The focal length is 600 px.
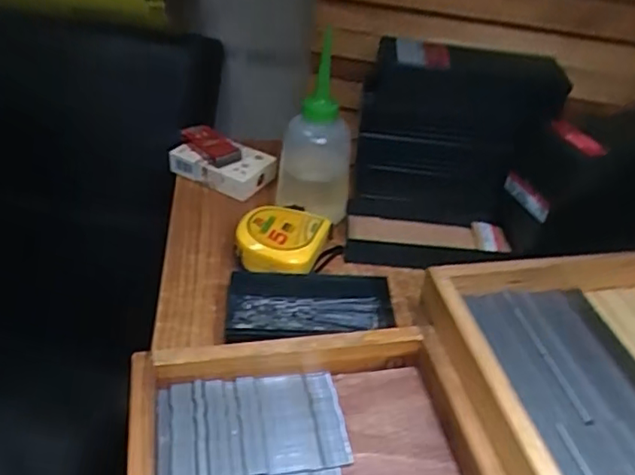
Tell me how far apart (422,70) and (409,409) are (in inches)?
10.00

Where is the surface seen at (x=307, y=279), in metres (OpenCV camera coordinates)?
(-0.008, 0.033, 0.464)

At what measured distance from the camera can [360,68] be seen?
560 mm

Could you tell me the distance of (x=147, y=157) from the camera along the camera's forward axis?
25.11 inches

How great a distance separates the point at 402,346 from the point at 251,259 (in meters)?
0.137

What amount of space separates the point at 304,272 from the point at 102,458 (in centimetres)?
51.6

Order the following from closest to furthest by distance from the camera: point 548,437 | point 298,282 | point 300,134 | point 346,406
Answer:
point 548,437, point 346,406, point 298,282, point 300,134

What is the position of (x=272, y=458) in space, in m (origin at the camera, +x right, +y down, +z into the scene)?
(-0.026, 0.129, 0.352)

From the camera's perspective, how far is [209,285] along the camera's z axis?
0.480 meters

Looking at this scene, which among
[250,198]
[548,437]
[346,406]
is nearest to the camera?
[548,437]

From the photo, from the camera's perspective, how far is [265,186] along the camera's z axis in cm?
57.9

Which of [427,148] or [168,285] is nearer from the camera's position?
[168,285]

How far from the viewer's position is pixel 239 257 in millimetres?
488

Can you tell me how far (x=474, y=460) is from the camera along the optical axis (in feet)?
1.139

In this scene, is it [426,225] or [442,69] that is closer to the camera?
[442,69]

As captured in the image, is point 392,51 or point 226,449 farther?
point 392,51

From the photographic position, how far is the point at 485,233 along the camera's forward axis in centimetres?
53.4

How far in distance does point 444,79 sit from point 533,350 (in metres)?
0.230

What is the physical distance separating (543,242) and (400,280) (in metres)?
0.115

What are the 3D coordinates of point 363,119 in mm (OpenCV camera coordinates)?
(37, -94, 480)

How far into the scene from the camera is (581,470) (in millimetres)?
327

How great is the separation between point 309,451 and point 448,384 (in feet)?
0.313

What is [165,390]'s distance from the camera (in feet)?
1.265
